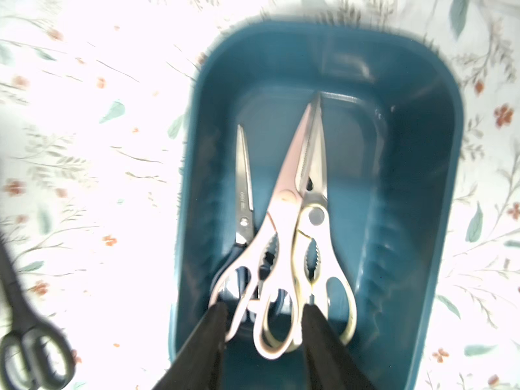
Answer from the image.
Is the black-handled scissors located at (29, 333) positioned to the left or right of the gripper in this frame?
Left.
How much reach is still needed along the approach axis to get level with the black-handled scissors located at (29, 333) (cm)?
Approx. 7.4 centimetres.
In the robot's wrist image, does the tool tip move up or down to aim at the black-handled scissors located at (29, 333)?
Down.
